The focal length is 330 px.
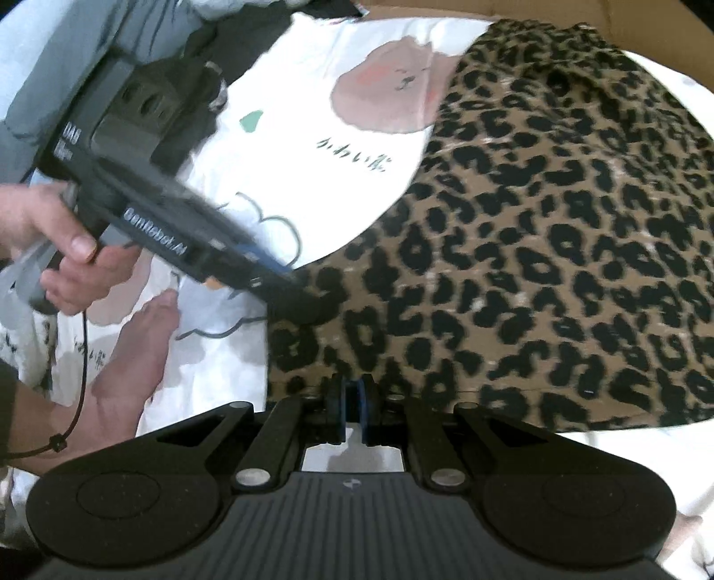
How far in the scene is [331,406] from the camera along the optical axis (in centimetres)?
9.9

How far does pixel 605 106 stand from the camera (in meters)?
0.181

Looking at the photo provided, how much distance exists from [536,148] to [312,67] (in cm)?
38.5

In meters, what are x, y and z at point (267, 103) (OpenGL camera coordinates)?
(-0.127, 0.290, -0.414)

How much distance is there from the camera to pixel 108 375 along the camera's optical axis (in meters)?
0.272

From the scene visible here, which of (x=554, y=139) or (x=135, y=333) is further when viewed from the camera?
(x=135, y=333)

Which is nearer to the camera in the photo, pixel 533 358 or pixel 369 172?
pixel 533 358

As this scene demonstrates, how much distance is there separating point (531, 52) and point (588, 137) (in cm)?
12.2

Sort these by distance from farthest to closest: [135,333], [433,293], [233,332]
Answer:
[135,333] → [233,332] → [433,293]

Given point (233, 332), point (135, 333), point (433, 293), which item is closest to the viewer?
point (433, 293)

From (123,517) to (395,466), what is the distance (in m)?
0.167

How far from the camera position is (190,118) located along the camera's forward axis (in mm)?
405

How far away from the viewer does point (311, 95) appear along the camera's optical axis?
1.237 feet

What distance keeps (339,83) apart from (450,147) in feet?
0.768

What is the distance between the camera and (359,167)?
28.3 cm

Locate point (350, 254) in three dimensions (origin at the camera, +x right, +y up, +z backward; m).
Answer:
(-0.002, 0.030, -0.210)

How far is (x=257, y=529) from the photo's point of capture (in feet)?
0.136

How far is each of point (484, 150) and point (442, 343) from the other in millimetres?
148

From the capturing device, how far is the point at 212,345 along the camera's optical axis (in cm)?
25.4

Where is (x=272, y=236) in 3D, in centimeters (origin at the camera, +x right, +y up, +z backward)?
(-7.3, 5.9, -29.0)

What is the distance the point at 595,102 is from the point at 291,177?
30.1 centimetres

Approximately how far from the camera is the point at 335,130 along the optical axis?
32.3 centimetres
